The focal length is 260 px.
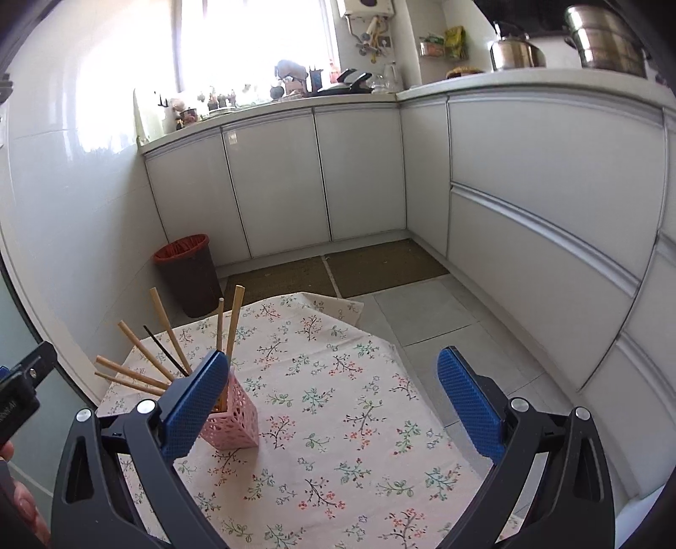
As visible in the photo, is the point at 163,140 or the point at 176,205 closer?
the point at 163,140

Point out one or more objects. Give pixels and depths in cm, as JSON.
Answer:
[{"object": "small table", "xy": [380, 486], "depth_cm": 23.5}, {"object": "holder", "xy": [233, 418], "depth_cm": 25.2}]

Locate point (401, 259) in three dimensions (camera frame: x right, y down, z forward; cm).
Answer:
(32.2, -9.3, 120.9)

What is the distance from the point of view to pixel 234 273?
49.67 inches

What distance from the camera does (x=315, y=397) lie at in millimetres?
365

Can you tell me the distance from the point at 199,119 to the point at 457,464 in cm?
185.4

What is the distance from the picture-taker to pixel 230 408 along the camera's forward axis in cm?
25.2

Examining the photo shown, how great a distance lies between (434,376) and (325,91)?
128.2 centimetres

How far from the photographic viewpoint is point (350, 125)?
1001 mm

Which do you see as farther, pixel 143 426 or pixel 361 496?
pixel 361 496

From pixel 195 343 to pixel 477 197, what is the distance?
2.868ft

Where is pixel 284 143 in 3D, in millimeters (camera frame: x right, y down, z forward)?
(-207, -577, 990)

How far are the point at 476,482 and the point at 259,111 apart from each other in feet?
4.139

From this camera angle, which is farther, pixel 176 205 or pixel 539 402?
pixel 176 205

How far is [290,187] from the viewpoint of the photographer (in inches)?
43.16

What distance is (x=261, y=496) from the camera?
0.231m

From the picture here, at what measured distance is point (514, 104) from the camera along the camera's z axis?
1.364 ft

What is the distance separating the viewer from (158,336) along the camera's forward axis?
0.507 metres
